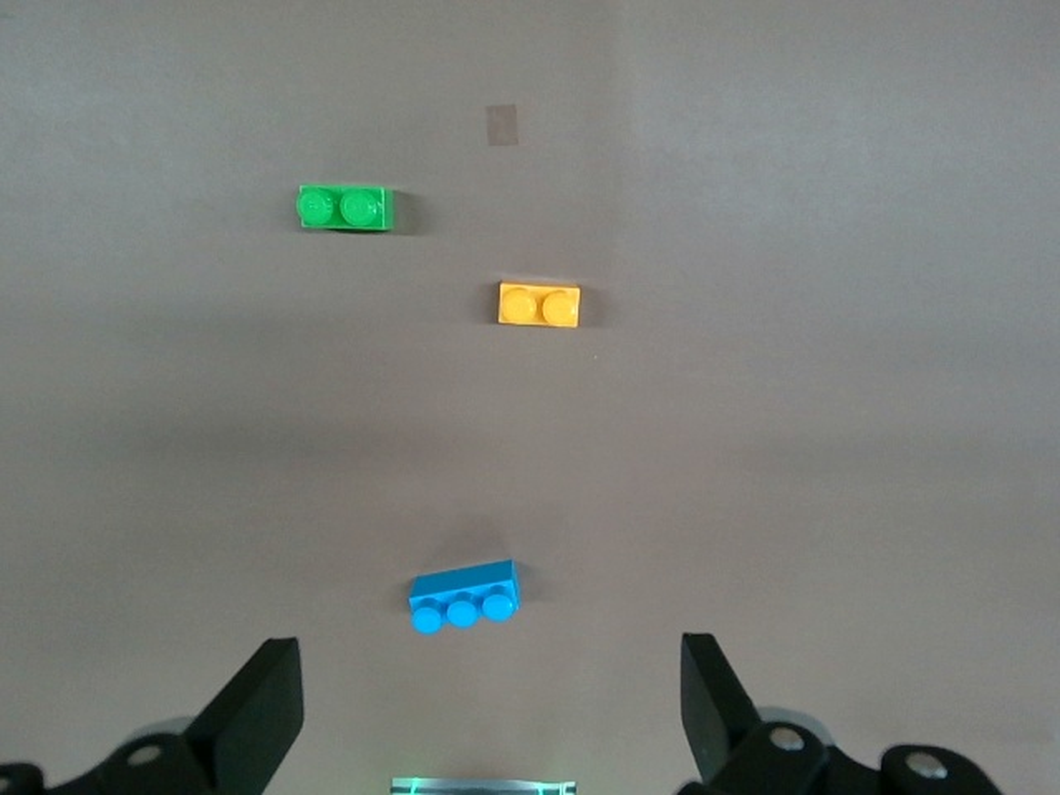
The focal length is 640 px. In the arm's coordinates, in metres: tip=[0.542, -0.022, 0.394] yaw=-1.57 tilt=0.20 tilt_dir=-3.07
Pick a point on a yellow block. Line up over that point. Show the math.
Yellow block: at (527, 305)
Spot straight below the gripper: (515, 346)
Error right in the image ≈ 0.011 m
Error up in the image ≈ 0.039 m
Image right, in the arm's axes = (cos(yaw), sin(yaw)) = (cos(-1.57), sin(-1.57)) = (0.001, -1.000)
Image up, in the arm's axes = (-sin(yaw), cos(yaw)) = (1.000, 0.001)
Move = error right × image right + error up × image up = 0.011 × (0.001, -1.000) + 0.039 × (1.000, 0.001) = (0.039, -0.011) m
Target = tip + move = (0.542, -0.022) + (0.039, -0.011) = (0.581, -0.033) m
Distance to move = √(0.039² + (-0.011)²) = 0.041 m
Lined up already (within 0.02 m)? 0.041 ≥ 0.02, so no
